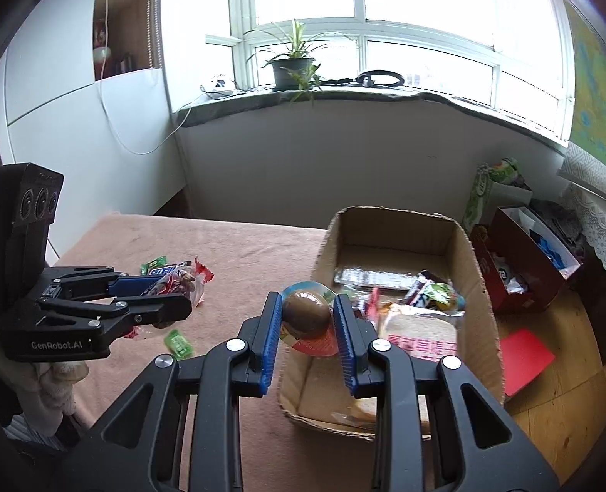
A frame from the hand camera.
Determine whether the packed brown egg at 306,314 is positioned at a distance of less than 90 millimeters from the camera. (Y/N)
N.

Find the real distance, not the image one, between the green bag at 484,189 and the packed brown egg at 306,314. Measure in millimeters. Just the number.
763

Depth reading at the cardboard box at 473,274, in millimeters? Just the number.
209

